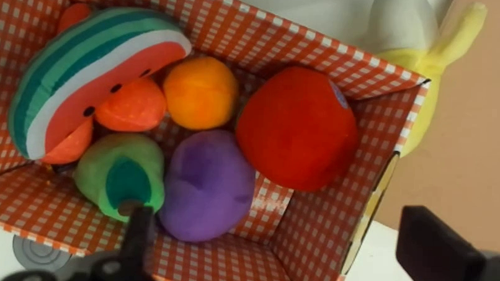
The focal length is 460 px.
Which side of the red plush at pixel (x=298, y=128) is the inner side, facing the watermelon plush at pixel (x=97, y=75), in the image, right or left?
left
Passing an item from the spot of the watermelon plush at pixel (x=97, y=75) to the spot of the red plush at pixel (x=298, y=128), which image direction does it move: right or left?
right
